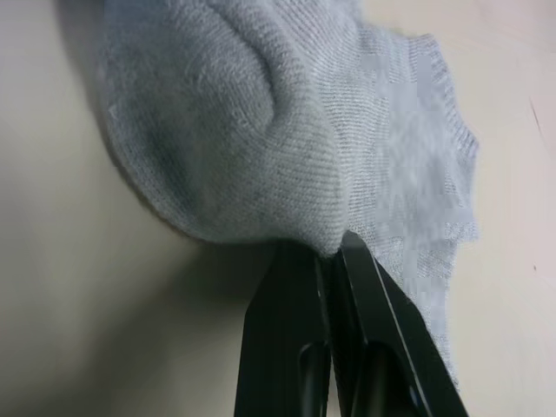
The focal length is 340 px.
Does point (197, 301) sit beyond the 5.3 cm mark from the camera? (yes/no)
yes
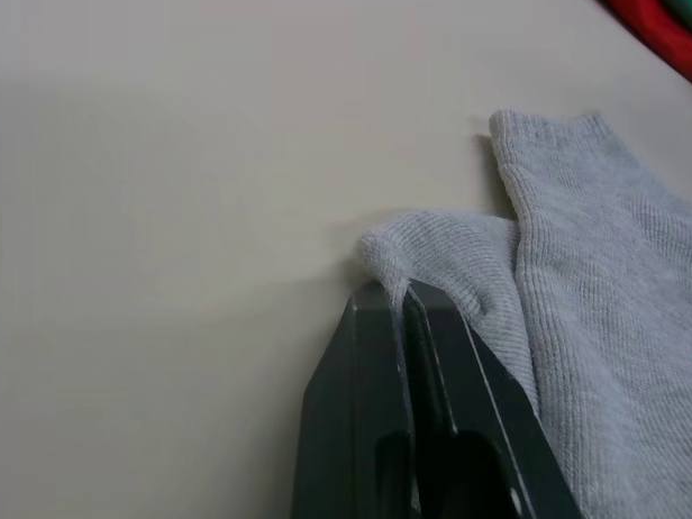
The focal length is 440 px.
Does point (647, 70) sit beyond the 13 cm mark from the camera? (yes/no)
yes
